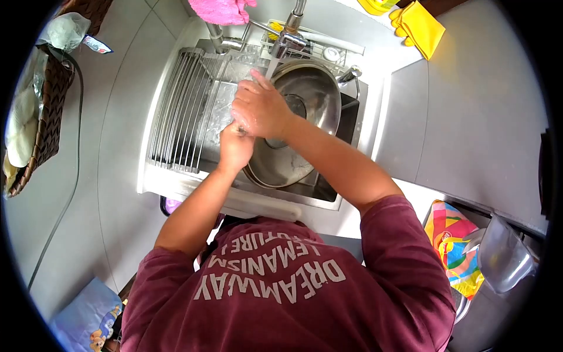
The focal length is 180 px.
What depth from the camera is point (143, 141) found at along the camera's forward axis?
41.5 cm

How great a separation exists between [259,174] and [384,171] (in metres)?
0.289

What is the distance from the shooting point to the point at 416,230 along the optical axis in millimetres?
185

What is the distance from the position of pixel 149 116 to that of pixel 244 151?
1.122ft

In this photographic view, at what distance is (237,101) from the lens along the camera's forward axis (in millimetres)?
304

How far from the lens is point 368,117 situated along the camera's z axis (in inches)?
20.31

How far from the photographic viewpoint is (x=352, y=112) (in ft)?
1.788

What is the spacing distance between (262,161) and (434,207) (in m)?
0.775

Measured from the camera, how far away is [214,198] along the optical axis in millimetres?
312

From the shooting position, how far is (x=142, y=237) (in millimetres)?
461

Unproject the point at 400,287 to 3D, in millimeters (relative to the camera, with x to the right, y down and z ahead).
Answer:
(132, 122, 132)

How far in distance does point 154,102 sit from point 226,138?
1.002 feet

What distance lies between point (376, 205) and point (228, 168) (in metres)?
0.262

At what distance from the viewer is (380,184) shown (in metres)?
0.255

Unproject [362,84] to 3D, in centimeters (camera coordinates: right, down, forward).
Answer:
(28.3, -30.0, 50.2)

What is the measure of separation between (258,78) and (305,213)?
0.412m

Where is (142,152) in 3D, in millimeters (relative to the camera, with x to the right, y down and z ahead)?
(-401, -65, 419)

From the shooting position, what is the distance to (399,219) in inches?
7.99
